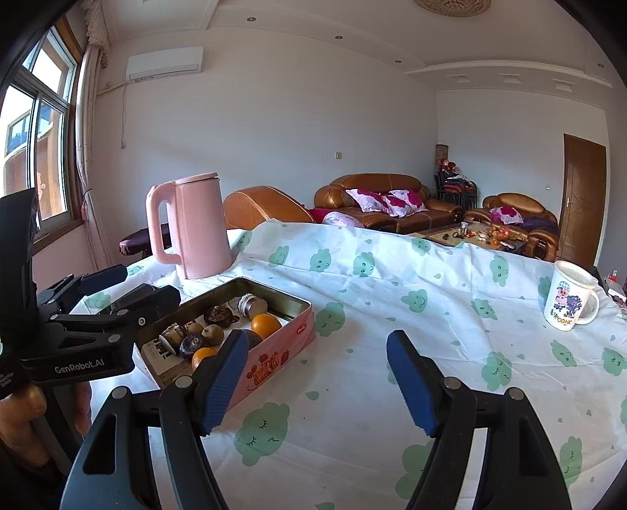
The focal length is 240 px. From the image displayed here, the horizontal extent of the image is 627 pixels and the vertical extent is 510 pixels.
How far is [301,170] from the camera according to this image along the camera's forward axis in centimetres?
265.5

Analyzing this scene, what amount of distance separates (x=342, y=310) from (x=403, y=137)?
396.5cm

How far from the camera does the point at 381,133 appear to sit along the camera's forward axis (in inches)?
121.36

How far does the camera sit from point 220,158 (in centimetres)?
211.9

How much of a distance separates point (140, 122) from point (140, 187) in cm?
66.6

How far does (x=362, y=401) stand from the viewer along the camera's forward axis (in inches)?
8.14

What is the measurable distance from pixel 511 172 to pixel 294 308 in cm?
447.6

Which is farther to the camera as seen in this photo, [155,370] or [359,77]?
[359,77]

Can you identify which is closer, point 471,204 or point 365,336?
point 365,336

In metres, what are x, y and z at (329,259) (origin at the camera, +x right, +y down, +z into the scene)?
(0.027, -0.022, 0.500)

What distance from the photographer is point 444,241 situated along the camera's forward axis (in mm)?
1644

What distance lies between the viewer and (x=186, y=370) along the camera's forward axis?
23.7 centimetres

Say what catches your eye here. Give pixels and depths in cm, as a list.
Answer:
- tablecloth (392, 283): 42.6 cm

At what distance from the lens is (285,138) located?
2.412 m

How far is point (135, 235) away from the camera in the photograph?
1588 millimetres

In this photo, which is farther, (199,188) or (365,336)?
(199,188)

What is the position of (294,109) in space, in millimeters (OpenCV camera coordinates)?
(-251, -1865, 2333)

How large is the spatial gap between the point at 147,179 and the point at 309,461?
2490mm
